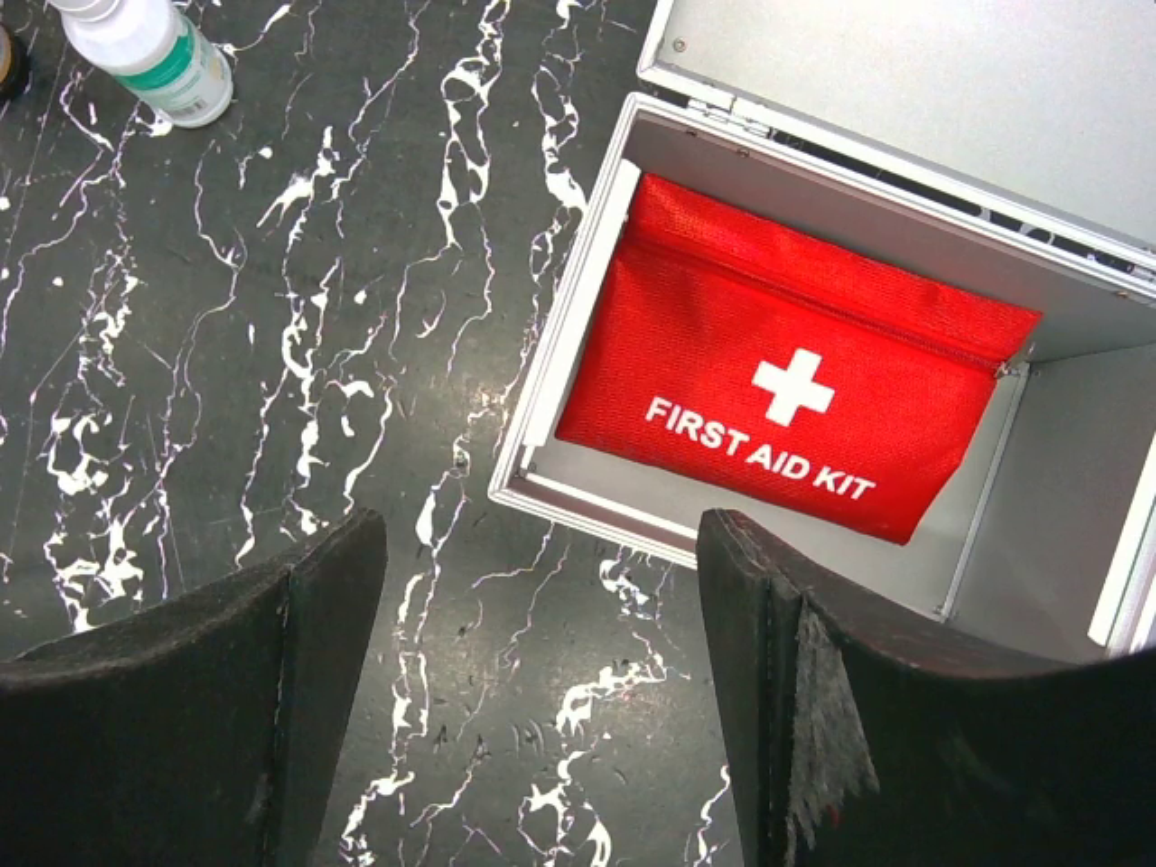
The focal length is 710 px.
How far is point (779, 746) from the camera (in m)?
0.10
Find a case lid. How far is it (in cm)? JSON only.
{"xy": [1021, 98], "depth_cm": 27.1}
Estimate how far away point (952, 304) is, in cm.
31.4
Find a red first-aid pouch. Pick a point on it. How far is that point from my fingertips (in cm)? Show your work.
Where the fingertips would meet: pixel (540, 520), depth: about 14.9 cm
Red first-aid pouch: pixel (764, 362), depth: about 32.7 cm
Forward = object depth - fingertip depth = 32.7 - 14.9 = 17.8 cm
Right of the fingertips: about 9.4 cm
Down from the fingertips: about -5.3 cm
Straight-line distance = sqrt(forward^2 + right^2 + down^2) = sqrt(17.8^2 + 9.4^2 + (-5.3)^2) = 20.8 cm
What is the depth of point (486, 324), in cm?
37.4
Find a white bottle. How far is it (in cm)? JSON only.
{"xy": [138, 40], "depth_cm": 30.1}
